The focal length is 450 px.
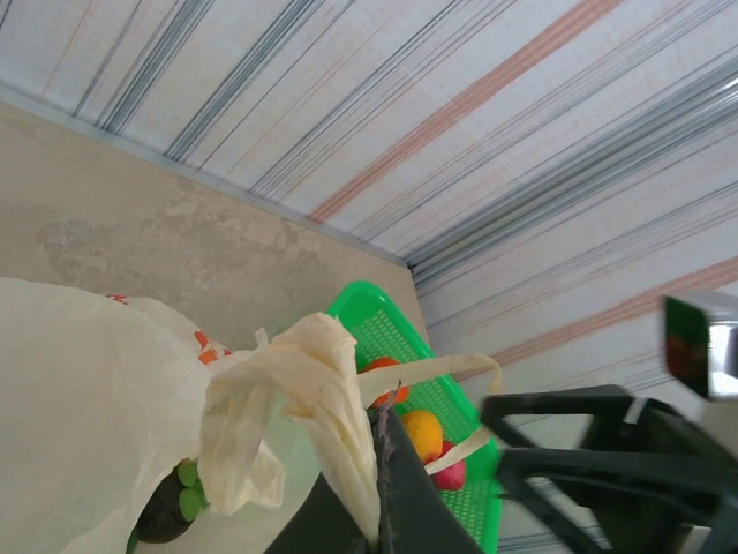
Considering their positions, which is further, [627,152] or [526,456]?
[627,152]

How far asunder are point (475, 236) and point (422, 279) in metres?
0.151

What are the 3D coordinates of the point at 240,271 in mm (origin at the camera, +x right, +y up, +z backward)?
(-164, 3, -595)

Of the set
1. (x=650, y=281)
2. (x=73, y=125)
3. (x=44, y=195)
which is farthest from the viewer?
(x=650, y=281)

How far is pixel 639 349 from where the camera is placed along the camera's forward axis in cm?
69.9

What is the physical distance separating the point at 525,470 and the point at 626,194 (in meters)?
0.728

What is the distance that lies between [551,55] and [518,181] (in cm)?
26.3

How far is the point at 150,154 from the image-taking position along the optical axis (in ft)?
1.924

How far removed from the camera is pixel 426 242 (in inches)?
37.63

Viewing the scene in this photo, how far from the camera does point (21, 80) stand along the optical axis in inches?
19.03

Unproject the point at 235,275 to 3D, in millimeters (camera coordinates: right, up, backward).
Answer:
(-168, -2, -586)

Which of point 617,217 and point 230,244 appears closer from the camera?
point 230,244

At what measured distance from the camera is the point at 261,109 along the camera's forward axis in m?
0.583

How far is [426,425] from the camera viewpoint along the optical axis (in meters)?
0.626

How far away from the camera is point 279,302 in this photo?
62.4cm

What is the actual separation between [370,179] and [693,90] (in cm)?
51.9

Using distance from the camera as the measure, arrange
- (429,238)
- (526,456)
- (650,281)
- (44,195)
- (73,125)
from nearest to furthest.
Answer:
(526,456)
(44,195)
(73,125)
(650,281)
(429,238)

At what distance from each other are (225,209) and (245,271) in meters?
0.097

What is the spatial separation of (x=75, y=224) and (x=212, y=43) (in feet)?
0.801

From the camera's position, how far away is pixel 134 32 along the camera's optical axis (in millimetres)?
467

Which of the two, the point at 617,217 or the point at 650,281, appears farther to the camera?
the point at 617,217

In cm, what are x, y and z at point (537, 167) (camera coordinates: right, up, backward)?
(31.1, 19.0, -80.2)

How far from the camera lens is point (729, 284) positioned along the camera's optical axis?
2.111 ft
